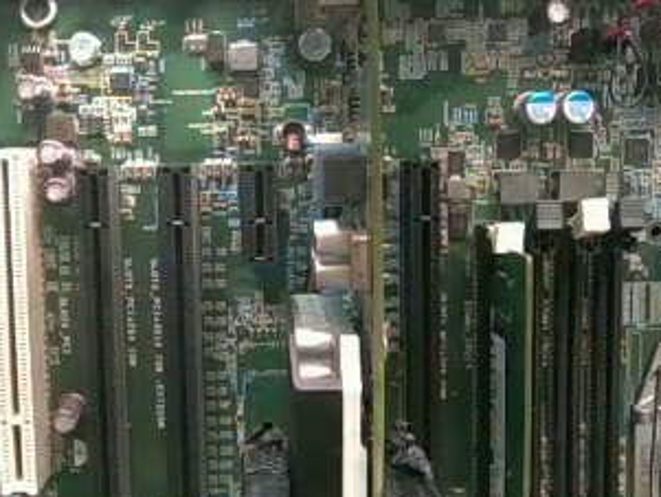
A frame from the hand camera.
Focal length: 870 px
- How distant is the surface at x=495, y=14 from the motherboard near x=178, y=62? In cm, please. Return JSON.
- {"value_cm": 8.2}
- Give me the depth of the motherboard near x=178, y=62. In cm, please. Return JSON.
- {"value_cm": 21.7}
- Could you estimate how far the surface at x=200, y=381 is from the camera? In cm, please. Return JSON.
- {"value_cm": 22.6}
- What distance is the surface at x=543, y=95 from the camera at? In cm, please. Return JSON.
- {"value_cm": 21.8}
- The surface at x=405, y=36 is how far from the camera? In cm, please. Return JSON.
- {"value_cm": 21.9}
- Find the depth of the surface at x=328, y=117. In cm, please. Return JSON.
- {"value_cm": 22.1}
